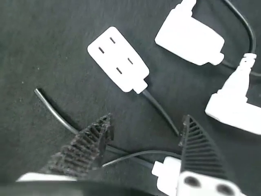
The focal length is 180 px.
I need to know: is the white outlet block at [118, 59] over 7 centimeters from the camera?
yes
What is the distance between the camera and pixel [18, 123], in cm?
about 15.7 centimeters
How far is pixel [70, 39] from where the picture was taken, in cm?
about 15.3 centimeters
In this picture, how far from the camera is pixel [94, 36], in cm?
about 15.3 centimeters
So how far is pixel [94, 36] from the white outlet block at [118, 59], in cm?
about 3.0 centimeters
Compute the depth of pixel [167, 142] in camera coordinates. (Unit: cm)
about 16.6 centimeters
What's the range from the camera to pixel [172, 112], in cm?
about 16.4 centimeters
